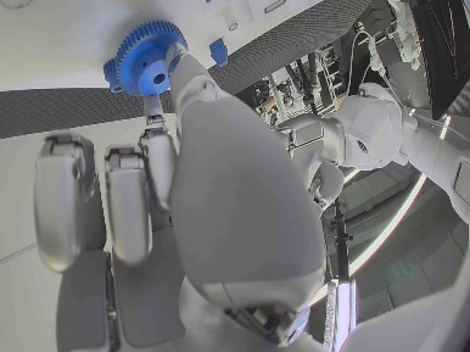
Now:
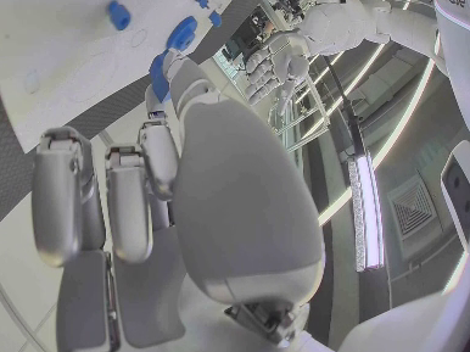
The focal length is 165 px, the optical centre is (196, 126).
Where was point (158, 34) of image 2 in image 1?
[88, 9]
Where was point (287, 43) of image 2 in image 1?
[321, 137]
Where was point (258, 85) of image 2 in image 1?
hidden
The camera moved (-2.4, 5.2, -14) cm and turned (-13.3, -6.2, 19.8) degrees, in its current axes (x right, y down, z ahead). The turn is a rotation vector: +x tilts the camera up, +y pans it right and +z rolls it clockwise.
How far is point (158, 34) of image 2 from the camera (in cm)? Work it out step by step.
In image 1: (88, 9)
Lens distortion: too large to triangulate
Depth ≈ 21.3 cm
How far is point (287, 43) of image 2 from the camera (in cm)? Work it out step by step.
In image 1: (321, 137)
Lens distortion: too large to triangulate
Depth ≈ 28.3 cm
